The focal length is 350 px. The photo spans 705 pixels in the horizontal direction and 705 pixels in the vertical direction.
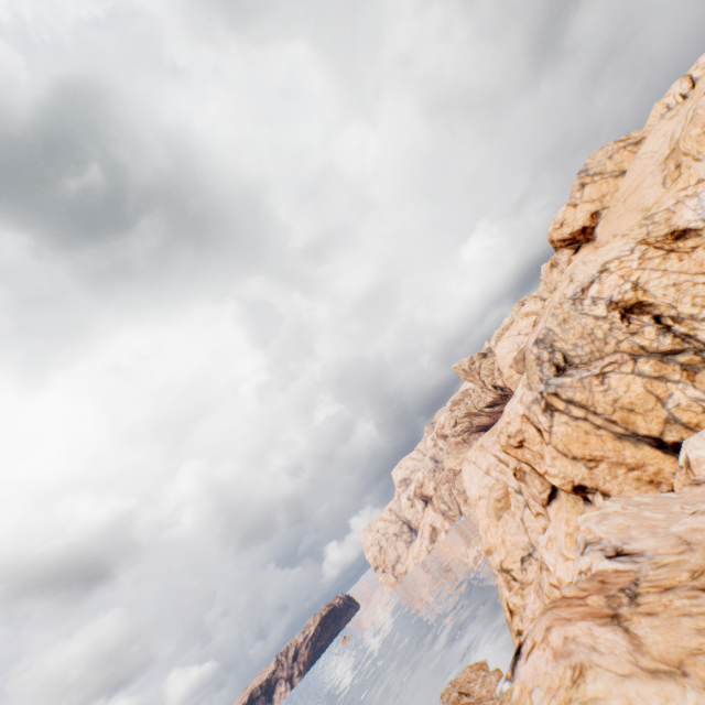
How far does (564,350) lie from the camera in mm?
28344

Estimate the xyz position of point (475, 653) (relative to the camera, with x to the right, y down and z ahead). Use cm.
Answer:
(1798, 4410, 5159)

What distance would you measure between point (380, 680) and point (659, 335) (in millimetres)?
90609

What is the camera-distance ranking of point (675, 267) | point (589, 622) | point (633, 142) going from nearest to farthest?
point (589, 622)
point (675, 267)
point (633, 142)

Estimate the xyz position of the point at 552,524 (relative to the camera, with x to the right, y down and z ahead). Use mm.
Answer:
(19036, 16414, 33562)

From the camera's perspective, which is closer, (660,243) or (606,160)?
(660,243)

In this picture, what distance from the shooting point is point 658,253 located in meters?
24.4

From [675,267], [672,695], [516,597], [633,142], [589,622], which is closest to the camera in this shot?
[672,695]

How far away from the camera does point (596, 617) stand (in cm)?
1026

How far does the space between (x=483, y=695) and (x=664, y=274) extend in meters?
49.1

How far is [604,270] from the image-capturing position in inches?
1042

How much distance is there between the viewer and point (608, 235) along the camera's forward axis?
36031mm

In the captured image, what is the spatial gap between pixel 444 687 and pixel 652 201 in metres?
66.3

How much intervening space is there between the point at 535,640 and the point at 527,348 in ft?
82.5

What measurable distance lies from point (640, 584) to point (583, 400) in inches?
701

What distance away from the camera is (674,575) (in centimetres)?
1073

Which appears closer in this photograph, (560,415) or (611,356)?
(611,356)

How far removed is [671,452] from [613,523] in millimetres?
13002

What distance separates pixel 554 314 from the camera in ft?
93.1

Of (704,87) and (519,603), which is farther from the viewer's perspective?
(519,603)

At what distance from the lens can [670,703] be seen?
7.50m

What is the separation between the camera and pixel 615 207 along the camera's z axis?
35.6m

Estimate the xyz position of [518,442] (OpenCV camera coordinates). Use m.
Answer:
(15.98, 8.65, 33.97)
